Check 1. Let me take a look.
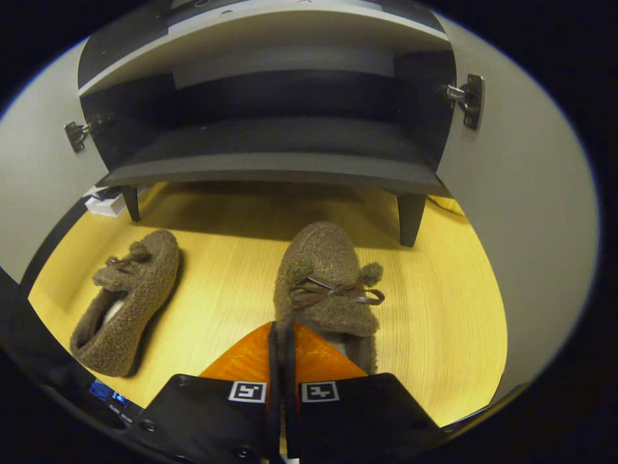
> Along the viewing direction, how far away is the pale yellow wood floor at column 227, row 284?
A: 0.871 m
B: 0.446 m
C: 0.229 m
C
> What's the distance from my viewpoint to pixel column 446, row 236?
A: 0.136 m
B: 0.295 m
B
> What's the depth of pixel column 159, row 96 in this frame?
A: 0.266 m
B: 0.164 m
A
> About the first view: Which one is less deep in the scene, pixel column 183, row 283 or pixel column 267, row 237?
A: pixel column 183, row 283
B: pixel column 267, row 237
A
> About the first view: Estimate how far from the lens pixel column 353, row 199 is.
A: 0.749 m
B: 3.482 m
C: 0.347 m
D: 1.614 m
C
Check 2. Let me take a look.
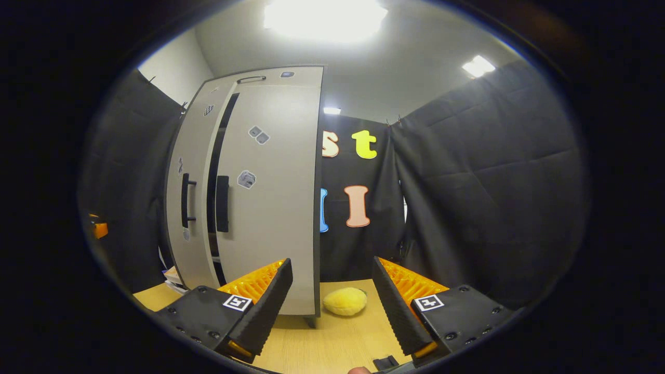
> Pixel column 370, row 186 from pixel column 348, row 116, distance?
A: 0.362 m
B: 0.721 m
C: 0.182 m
B
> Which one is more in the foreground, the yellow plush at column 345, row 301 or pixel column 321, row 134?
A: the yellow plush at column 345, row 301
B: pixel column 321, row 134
B
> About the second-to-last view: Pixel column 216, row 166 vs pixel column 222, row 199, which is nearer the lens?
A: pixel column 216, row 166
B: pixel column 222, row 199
A
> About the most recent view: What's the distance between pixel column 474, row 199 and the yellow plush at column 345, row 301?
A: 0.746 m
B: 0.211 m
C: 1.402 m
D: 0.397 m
A
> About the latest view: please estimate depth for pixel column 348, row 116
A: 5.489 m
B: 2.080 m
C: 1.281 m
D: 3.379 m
C
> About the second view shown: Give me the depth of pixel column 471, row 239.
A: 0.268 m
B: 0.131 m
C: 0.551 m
C
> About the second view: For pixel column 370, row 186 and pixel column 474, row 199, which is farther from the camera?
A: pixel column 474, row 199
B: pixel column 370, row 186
B
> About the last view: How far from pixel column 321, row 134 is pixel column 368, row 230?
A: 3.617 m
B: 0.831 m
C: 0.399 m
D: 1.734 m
B
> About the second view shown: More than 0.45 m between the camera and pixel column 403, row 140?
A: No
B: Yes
B
